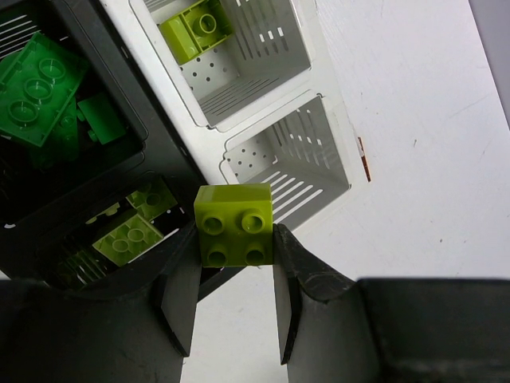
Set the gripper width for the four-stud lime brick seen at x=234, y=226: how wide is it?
3.2 cm
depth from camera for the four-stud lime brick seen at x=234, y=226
13.5 cm
